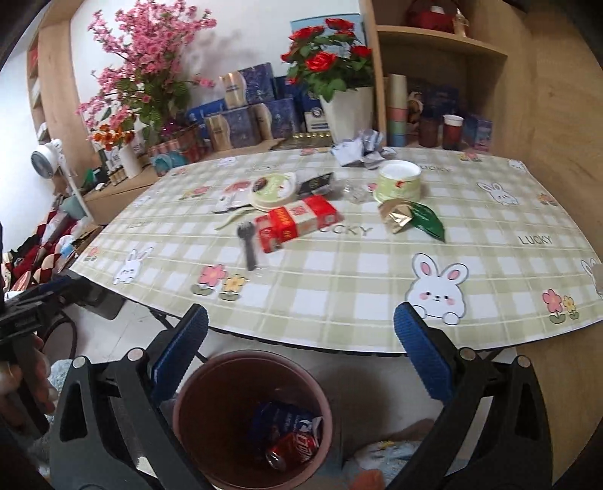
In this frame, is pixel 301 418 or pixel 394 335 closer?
pixel 394 335

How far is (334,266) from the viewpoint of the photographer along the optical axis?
10.74 inches

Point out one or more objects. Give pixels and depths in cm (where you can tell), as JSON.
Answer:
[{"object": "red carton", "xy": [298, 221], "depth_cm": 31.3}, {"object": "brown bin", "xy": [196, 407], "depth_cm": 30.9}, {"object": "tabletop", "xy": [339, 279], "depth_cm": 25.7}, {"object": "red can", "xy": [292, 450]}]

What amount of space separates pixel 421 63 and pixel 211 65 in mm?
944

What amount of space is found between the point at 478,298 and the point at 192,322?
0.27 m

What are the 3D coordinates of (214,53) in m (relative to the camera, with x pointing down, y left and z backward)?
(-0.895, 0.418, -0.774)

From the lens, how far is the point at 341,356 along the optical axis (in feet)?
2.12

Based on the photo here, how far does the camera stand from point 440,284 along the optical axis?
223 mm

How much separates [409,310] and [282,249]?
0.23 m

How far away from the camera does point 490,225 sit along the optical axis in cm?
27.7

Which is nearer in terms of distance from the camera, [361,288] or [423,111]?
[361,288]

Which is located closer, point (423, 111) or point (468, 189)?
point (468, 189)

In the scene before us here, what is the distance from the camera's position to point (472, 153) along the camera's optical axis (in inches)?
19.68

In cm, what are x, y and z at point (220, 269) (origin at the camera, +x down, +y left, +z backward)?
(3.7, 11.1, -29.9)

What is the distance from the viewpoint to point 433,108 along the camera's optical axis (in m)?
0.69

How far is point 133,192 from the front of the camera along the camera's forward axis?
93.4 cm

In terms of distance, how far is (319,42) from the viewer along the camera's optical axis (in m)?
0.42

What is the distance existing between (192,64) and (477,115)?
1.30m
